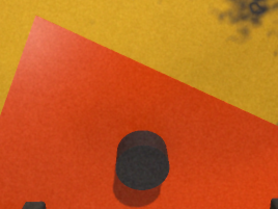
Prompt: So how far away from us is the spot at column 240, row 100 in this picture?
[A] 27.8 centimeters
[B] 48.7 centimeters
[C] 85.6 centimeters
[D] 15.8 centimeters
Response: [D]

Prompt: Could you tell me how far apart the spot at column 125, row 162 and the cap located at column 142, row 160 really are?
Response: 0.8 centimeters

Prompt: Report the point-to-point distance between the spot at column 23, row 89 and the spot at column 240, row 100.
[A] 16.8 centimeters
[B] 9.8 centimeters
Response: [B]

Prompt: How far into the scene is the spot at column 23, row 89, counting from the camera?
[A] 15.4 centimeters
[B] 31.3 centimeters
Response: [A]

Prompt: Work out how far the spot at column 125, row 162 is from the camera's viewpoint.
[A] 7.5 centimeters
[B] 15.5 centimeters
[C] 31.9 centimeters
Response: [B]

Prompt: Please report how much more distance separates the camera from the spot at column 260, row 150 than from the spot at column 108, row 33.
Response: 2.5 centimeters

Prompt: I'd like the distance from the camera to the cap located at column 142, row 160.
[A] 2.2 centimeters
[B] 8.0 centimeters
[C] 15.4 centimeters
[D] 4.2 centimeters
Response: [C]

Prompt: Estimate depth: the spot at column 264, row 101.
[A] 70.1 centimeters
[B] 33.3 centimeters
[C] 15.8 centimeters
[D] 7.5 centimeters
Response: [C]

